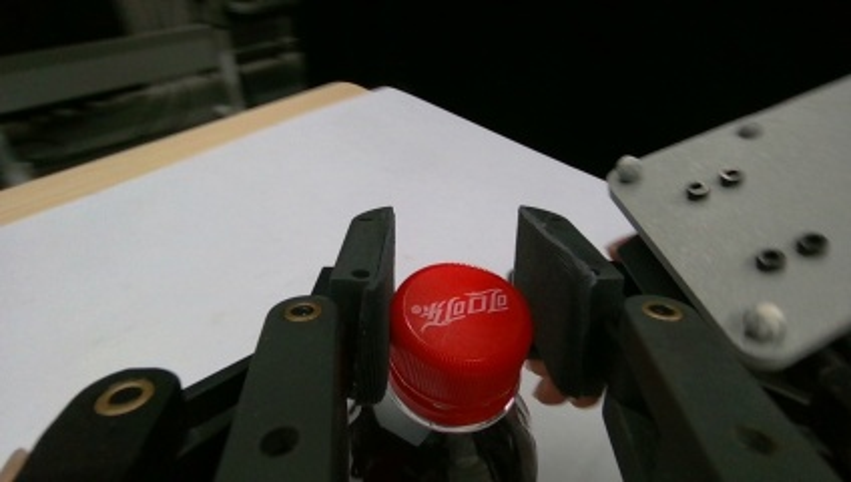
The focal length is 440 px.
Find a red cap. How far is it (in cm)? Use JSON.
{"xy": [458, 310], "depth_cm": 8.5}
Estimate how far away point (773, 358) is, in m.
0.07
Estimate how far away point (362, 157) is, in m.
0.49
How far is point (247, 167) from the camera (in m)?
0.46
